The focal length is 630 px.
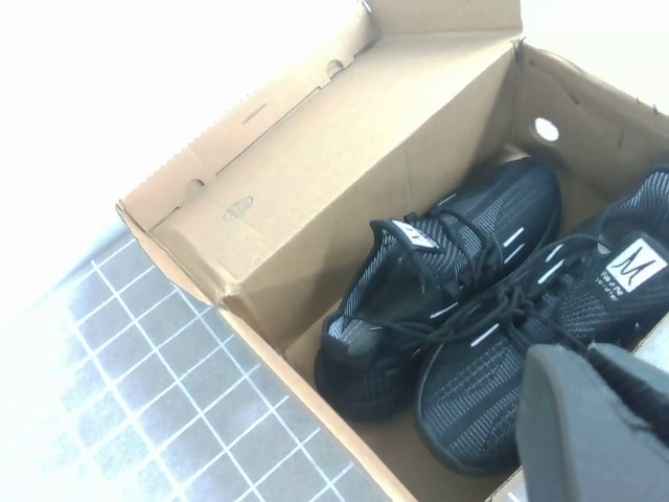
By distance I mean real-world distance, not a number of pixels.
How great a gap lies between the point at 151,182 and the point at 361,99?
195mm

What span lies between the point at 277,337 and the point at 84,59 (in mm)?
257

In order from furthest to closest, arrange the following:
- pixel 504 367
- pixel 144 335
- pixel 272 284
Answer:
pixel 144 335 > pixel 272 284 > pixel 504 367

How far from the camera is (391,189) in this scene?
49.5 centimetres

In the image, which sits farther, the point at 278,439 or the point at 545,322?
the point at 278,439

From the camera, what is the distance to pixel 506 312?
433mm

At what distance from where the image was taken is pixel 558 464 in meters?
0.07

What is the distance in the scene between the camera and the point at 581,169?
54.8 cm

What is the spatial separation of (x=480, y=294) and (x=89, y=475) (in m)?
0.35

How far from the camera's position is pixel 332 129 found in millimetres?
536

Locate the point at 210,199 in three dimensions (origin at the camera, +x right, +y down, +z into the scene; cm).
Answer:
(-10.4, -5.7, 54.6)

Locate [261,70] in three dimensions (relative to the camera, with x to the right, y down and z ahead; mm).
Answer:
(-65, -184, 599)

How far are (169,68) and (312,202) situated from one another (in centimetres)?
18.0

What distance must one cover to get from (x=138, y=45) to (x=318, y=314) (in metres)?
0.26

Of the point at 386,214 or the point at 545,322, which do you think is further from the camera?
the point at 386,214

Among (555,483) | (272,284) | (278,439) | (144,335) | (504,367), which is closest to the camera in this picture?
(555,483)

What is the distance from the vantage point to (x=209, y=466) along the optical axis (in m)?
0.52

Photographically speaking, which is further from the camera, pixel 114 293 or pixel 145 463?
pixel 114 293

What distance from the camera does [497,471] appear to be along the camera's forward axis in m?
0.41

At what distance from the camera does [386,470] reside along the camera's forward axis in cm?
37.6

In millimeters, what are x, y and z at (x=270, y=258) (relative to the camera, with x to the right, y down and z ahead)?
(-43, -5, 447)

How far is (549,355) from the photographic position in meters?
0.11

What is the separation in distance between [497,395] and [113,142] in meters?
0.38
